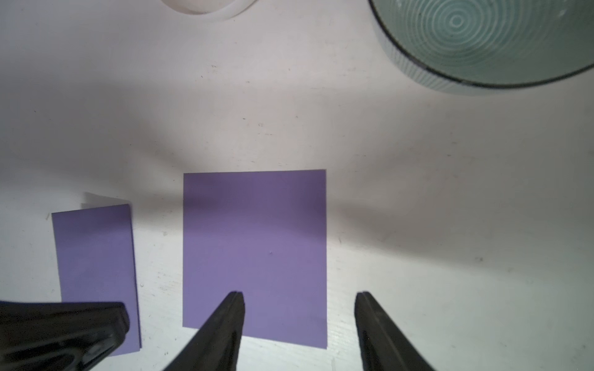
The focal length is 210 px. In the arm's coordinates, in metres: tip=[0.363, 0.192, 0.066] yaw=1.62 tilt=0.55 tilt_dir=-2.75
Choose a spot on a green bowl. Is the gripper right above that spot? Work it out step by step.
Green bowl: at (482, 42)
Spot straight below the gripper: (315, 262)
Error right in the image ≈ 0.095 m
Error up in the image ≈ 0.125 m
Image right, in the arm's axes = (cos(yaw), sin(yaw)) = (cos(1.62), sin(1.62)) = (-0.049, 0.999)
Image up, in the arm's axes = (-sin(yaw), cos(yaw)) = (-0.999, -0.049)
Move = error right * image right + error up * image up = 0.095 * (-0.049, 0.999) + 0.125 * (-0.999, -0.049) = (-0.130, 0.089) m
New position = tip + move = (0.363, 0.192) + (-0.130, 0.089) = (0.233, 0.281) m
Length of the move = sqrt((-0.130)^2 + 0.089^2) = 0.158 m
Lined up (within 0.02 m)? 0.158 >= 0.02, so no
